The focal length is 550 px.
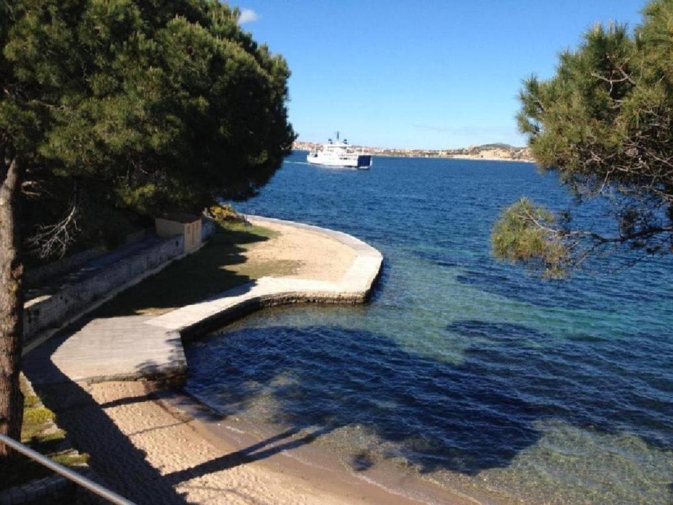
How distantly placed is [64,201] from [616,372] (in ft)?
59.4

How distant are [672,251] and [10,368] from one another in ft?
33.8

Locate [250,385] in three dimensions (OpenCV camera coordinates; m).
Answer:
(-2.51, 3.90, 16.06)

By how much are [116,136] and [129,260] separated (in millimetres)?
17259

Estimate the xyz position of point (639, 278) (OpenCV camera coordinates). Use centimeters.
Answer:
(1755, 151, 3166)

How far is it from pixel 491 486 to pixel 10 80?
38.1 feet

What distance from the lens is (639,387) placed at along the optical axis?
16.8 meters

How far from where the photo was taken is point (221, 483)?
10.7m

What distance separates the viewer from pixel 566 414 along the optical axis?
14.9m

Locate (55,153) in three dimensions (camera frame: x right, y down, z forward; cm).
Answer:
(-406, -143, 789)

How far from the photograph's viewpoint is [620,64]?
7.21 m

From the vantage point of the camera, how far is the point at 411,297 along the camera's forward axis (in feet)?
86.6

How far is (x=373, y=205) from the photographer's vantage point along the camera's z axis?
71938 millimetres

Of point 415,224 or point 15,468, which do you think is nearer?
point 15,468

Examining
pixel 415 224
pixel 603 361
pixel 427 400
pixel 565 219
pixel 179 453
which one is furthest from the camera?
pixel 415 224

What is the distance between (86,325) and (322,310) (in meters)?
9.49

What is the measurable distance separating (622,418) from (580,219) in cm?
5019

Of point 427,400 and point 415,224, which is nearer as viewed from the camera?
point 427,400

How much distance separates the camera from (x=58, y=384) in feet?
44.5

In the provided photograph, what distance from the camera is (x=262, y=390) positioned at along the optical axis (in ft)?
51.8

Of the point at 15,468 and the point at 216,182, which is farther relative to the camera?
the point at 216,182

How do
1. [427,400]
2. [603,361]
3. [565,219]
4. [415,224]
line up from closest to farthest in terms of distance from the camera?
[565,219] → [427,400] → [603,361] → [415,224]

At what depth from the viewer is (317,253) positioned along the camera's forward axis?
111 ft
